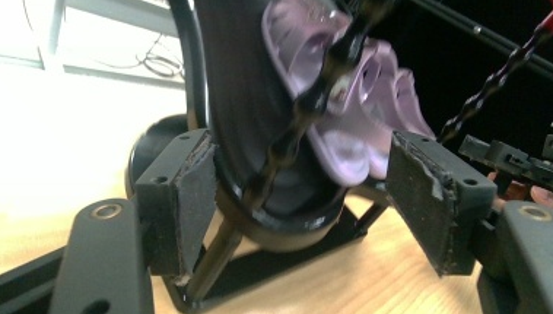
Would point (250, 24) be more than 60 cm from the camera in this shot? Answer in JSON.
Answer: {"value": false}
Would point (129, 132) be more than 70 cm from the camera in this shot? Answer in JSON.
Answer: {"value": false}
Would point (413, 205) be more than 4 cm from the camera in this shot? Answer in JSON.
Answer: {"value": true}
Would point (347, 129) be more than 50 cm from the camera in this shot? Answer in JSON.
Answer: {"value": false}
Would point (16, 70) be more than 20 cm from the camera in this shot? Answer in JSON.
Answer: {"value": true}
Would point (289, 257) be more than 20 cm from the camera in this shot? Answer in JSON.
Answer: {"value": true}
